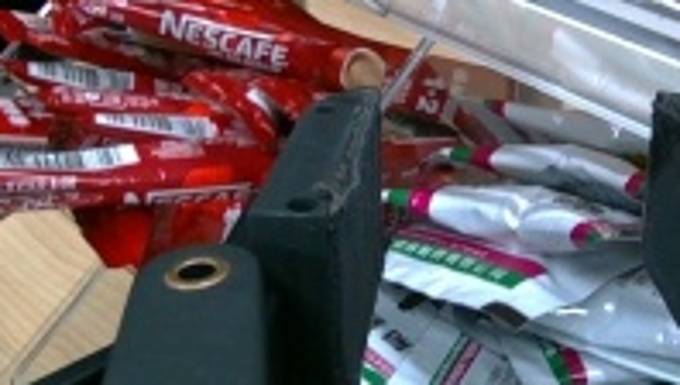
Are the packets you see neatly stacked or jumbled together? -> They are lying loosely jumbled together.
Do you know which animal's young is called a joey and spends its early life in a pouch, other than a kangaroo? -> A koala, for example
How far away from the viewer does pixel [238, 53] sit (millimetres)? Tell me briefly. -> Roughly 236 millimetres.
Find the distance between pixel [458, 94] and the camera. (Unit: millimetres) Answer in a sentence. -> I'd say 225 millimetres.
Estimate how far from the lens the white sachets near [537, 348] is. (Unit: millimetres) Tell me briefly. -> Close to 172 millimetres.
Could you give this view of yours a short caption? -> A gripper reaching in among piles of drink packets.
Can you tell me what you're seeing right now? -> I see red Nescafe stick packets on the left and silvery-white packets with pink and green markings on the right, with my dark gripper in front of them.
